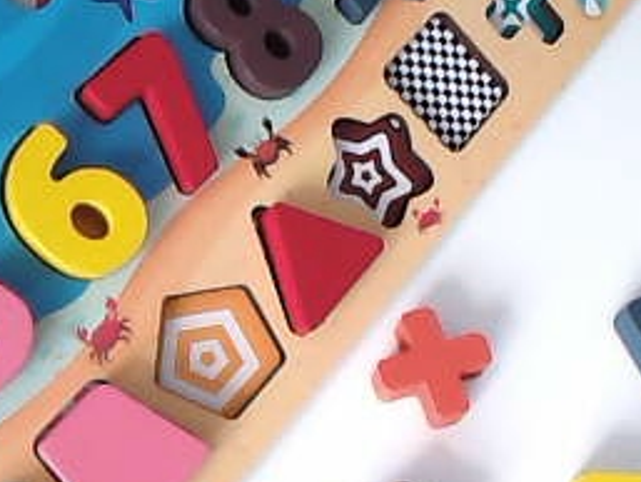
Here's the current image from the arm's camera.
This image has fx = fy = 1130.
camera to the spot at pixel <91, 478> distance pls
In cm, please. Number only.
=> 30
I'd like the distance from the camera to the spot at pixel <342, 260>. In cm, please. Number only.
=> 34
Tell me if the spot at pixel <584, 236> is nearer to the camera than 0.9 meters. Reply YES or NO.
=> YES
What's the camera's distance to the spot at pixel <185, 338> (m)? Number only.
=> 0.33
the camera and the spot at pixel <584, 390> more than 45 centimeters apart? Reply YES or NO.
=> NO
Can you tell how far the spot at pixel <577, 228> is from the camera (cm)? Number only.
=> 38
